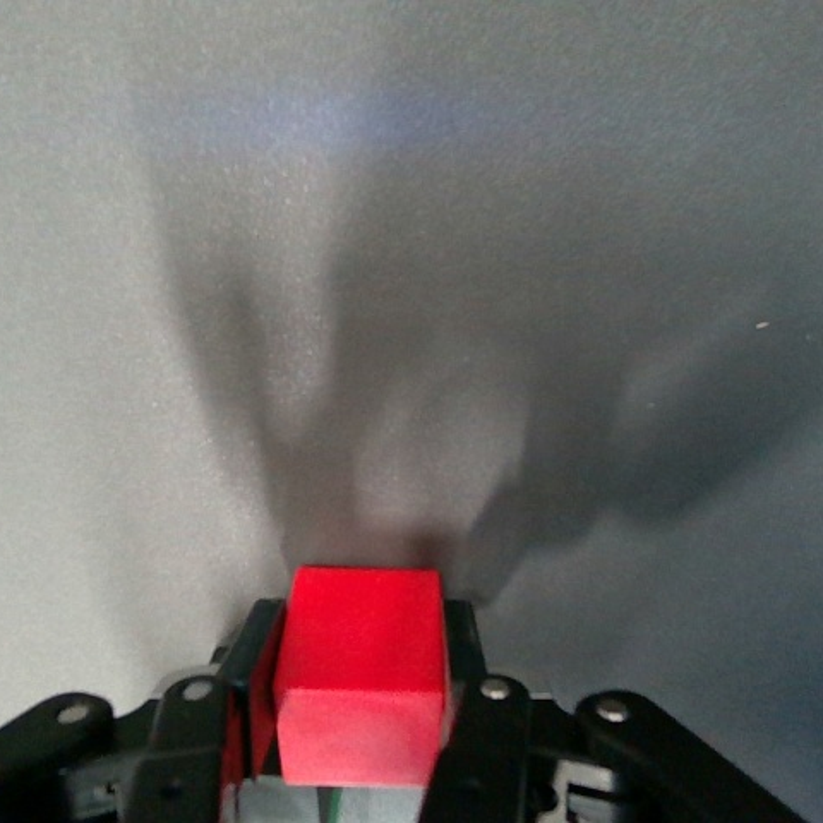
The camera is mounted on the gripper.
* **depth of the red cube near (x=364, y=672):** 5 in.
